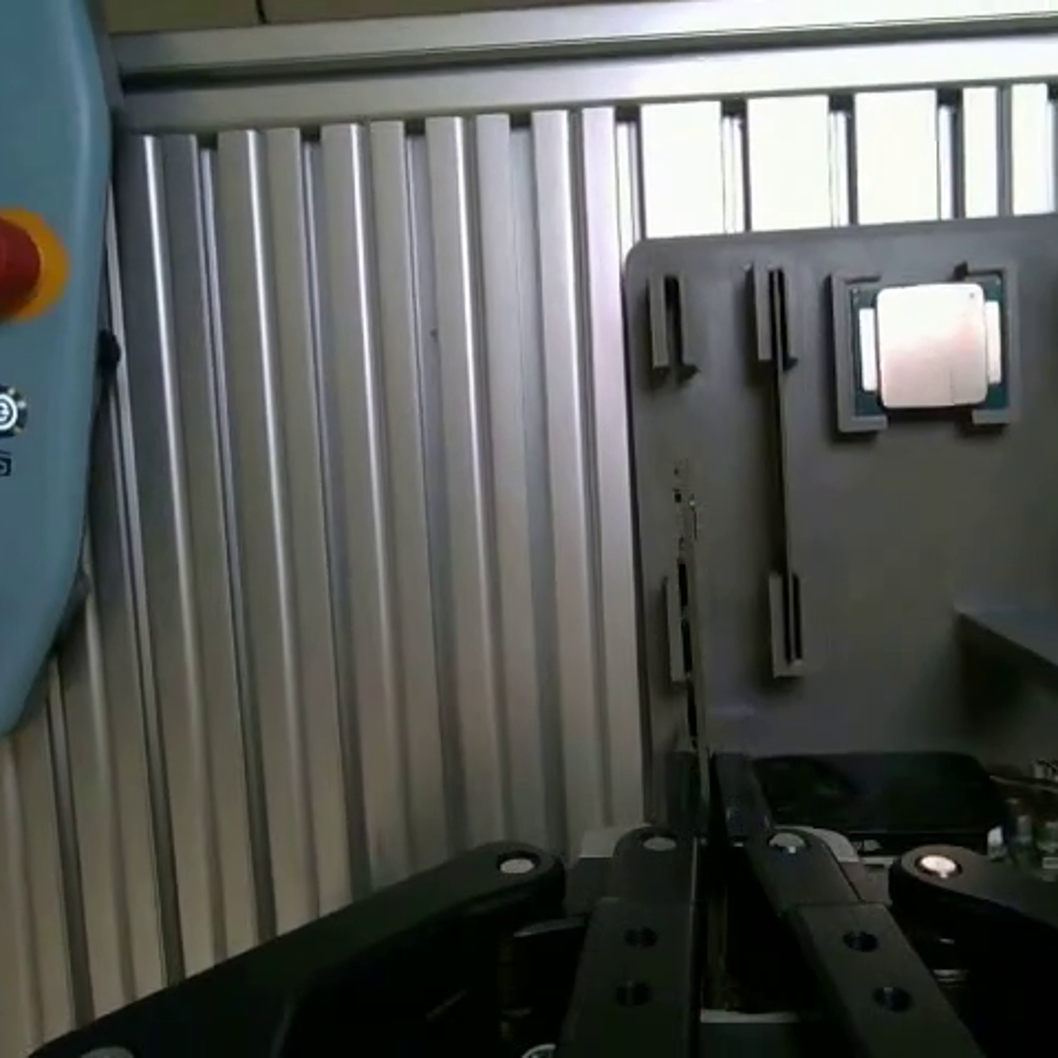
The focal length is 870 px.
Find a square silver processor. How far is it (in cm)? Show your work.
Position in the image: (929, 347)
Endpoints: (861, 350), (1000, 342)
Span in the image = √((1000 − 861)² + (350 − 342)²) = 139 px
Real span ≈ 4.9 cm
Distance = focal length × real span / span in the image = 870 × 4.9 / 139 = 30.7 cm
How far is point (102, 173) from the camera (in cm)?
29.2
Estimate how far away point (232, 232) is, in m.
0.330
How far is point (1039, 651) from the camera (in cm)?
25.3
